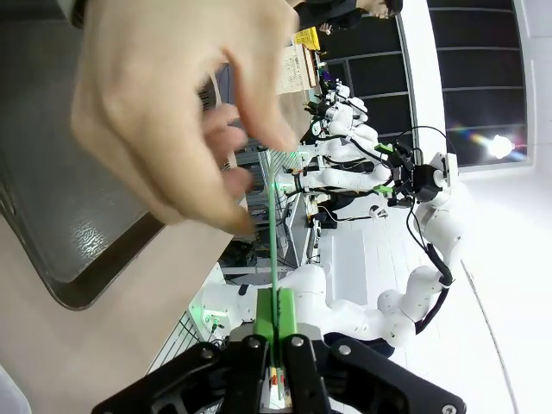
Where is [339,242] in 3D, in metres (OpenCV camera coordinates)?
(0.612, 0.309, 2.983)

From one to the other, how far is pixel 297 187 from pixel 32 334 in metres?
1.780

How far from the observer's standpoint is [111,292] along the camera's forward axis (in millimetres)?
457

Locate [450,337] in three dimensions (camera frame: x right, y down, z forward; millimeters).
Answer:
(1500, 1091, 2234)

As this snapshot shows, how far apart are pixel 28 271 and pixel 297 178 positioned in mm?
1771

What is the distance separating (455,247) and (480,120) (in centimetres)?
452.2

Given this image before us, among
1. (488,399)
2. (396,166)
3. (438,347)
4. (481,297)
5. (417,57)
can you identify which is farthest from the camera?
(417,57)

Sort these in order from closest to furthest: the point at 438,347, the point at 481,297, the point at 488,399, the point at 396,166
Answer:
the point at 396,166 < the point at 488,399 < the point at 438,347 < the point at 481,297

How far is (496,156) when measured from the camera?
13.435 feet

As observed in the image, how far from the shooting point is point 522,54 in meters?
3.217

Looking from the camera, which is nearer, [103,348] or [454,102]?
[103,348]

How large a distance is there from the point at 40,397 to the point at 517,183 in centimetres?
520.4

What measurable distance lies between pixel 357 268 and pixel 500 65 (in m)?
3.864

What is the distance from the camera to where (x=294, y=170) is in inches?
88.00

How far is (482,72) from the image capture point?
3597 millimetres

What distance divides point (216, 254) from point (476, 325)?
100.15 inches

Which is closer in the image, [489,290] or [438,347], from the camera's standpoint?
[438,347]

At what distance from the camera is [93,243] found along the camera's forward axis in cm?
41.0

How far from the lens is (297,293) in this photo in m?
0.910

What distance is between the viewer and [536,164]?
3727mm

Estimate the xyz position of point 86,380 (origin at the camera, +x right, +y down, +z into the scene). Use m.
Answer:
(-0.292, 0.261, 0.364)

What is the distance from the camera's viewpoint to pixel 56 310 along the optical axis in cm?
34.3

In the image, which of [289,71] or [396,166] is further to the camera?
[289,71]
